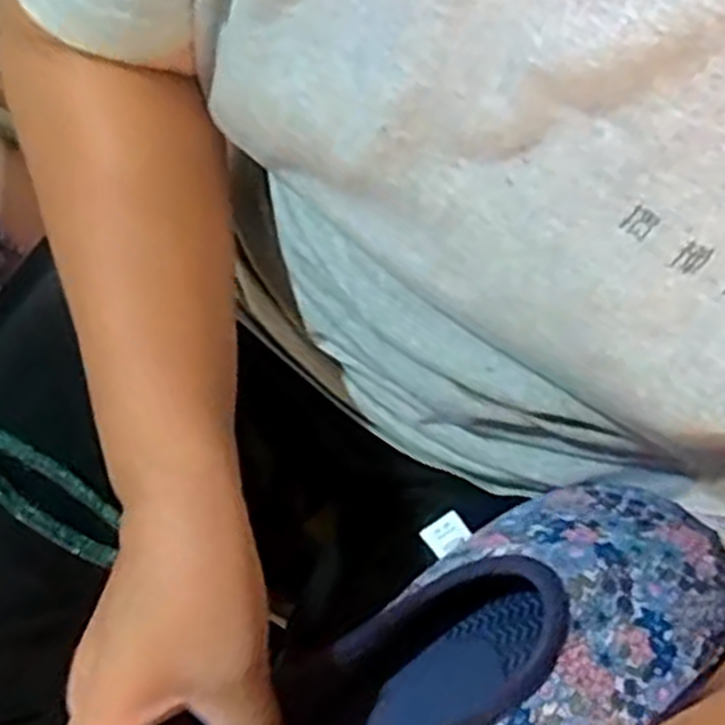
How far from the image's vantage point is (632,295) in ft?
1.000

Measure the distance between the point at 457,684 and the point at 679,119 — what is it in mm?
232

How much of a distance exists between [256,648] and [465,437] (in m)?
0.152

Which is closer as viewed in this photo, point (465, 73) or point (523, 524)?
point (465, 73)

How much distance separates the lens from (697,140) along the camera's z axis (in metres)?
0.255

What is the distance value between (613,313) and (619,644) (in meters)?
0.135

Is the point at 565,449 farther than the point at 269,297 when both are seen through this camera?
No

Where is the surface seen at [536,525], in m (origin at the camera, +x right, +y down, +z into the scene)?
(0.074, 0.069, 0.394)

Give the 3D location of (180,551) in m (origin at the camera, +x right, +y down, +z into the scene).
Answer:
(-0.065, 0.067, 0.325)

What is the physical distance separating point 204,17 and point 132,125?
4.9cm

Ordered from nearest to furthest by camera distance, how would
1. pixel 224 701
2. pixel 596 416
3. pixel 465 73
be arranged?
pixel 465 73 → pixel 224 701 → pixel 596 416

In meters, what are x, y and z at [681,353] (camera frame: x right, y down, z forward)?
(0.104, -0.002, 0.310)

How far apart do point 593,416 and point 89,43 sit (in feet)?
0.793

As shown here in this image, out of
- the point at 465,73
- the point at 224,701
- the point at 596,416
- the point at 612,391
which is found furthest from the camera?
the point at 596,416

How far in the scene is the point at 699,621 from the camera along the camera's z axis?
0.371m

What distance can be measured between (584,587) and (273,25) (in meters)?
0.234

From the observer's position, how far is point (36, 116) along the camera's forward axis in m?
0.385

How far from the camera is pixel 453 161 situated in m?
0.317

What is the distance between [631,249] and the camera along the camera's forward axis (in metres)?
0.294

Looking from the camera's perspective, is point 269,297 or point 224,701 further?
point 269,297

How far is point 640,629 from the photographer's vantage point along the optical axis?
0.363 metres

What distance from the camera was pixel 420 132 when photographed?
308mm

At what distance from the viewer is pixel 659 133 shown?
10.25 inches
